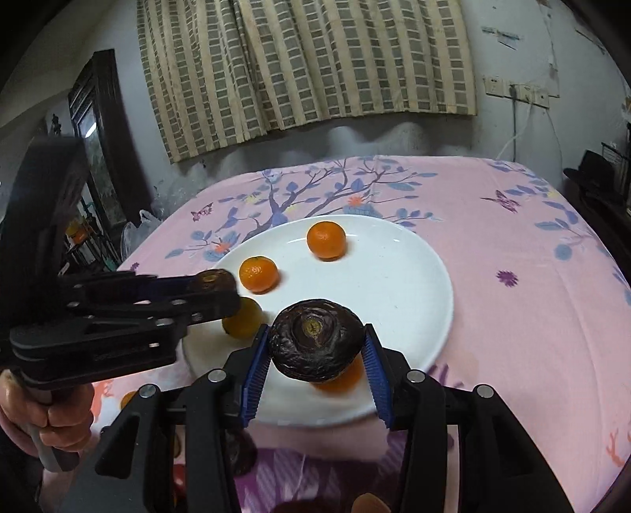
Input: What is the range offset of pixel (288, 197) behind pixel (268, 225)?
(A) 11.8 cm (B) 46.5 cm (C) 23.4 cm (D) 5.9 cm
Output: D
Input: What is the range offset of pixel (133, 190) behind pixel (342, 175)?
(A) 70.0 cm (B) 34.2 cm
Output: A
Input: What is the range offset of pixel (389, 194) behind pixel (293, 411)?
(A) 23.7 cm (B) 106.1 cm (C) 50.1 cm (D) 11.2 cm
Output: A
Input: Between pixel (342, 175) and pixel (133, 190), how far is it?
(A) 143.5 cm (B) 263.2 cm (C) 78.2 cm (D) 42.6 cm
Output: A
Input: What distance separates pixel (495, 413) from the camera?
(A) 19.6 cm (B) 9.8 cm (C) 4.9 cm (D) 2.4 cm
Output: C
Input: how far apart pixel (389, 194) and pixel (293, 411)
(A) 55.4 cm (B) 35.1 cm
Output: B
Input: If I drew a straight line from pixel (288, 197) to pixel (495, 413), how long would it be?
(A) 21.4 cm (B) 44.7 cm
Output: B
